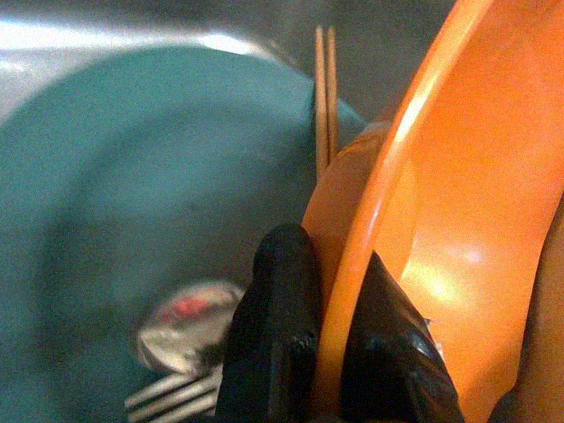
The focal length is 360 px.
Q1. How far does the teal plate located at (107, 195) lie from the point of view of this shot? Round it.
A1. approximately 13 centimeters

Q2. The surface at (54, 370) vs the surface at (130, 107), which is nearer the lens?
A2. the surface at (54, 370)

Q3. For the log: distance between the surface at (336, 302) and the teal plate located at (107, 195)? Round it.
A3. approximately 11 centimeters

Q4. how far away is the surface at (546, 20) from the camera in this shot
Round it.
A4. approximately 12 centimeters

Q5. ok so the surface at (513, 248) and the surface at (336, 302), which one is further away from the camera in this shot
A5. the surface at (513, 248)

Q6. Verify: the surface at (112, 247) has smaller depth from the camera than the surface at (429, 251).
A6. yes

